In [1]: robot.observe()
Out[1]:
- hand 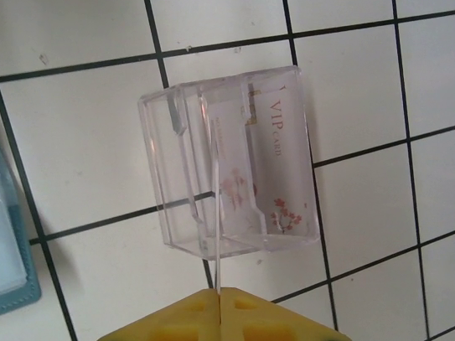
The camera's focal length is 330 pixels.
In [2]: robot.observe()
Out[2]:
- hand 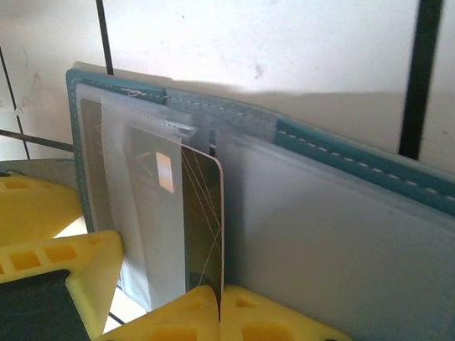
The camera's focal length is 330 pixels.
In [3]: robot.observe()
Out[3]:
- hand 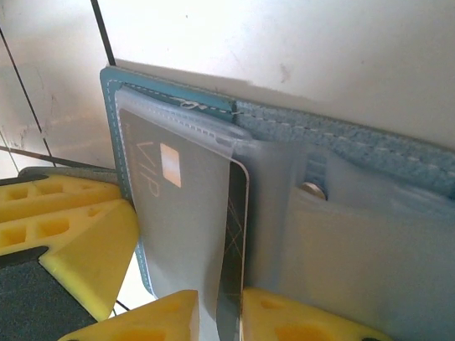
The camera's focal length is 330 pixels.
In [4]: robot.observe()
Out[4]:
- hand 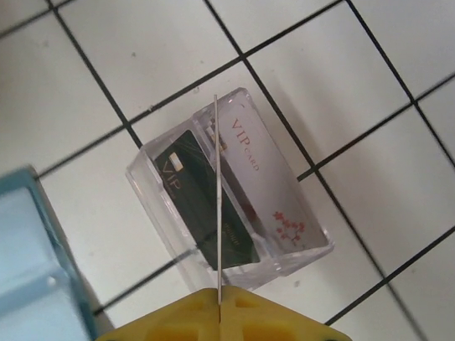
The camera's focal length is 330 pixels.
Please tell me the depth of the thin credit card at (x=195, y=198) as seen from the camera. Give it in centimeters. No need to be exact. 19
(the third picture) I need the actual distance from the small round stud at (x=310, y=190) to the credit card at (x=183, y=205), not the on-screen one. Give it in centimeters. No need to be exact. 4
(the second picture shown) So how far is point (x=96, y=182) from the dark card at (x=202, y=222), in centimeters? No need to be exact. 6
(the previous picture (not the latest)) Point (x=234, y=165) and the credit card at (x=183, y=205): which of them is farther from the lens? credit card at (x=183, y=205)
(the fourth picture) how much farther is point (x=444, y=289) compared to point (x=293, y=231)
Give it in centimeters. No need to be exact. 7
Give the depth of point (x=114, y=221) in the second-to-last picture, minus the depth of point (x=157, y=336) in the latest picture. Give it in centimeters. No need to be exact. 5
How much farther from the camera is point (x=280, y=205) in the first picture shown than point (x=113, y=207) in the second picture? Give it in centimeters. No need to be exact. 7
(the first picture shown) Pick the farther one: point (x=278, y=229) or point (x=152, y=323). point (x=278, y=229)
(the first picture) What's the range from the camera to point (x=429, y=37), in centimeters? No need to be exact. 30
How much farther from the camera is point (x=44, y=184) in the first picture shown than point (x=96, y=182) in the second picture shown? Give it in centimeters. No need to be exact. 6
